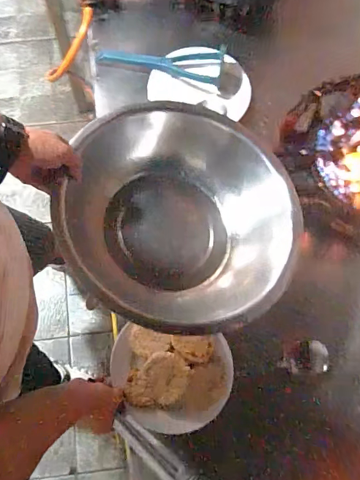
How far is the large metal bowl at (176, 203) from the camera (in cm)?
53.4
